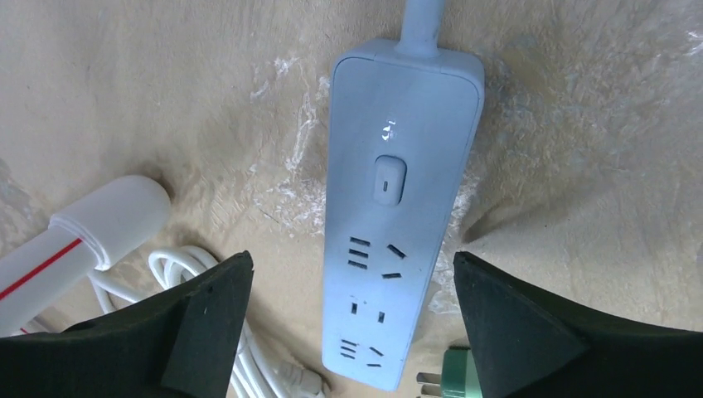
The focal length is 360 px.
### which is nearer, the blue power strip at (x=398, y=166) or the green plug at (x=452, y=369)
blue power strip

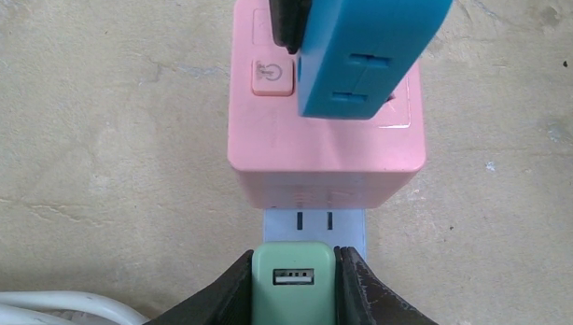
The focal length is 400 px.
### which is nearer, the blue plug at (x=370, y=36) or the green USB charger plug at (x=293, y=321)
blue plug

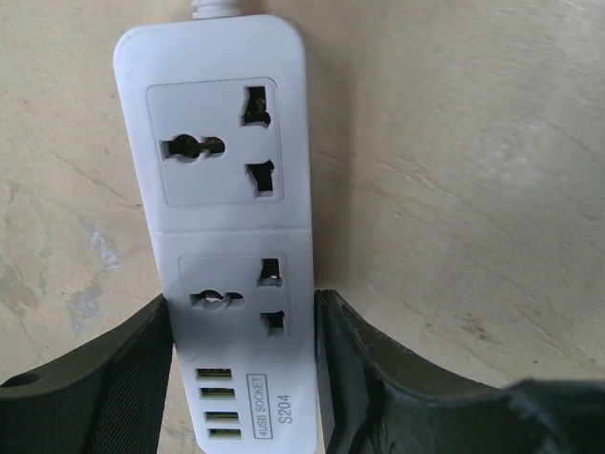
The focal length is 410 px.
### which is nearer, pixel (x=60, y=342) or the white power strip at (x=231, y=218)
white power strip at (x=231, y=218)

